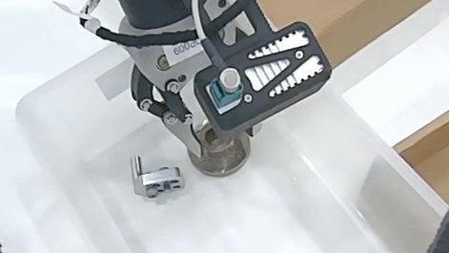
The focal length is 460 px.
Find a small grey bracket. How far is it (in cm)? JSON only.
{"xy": [152, 184], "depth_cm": 38.2}
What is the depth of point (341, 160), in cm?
36.7
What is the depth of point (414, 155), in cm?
34.7
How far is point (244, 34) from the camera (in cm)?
24.8
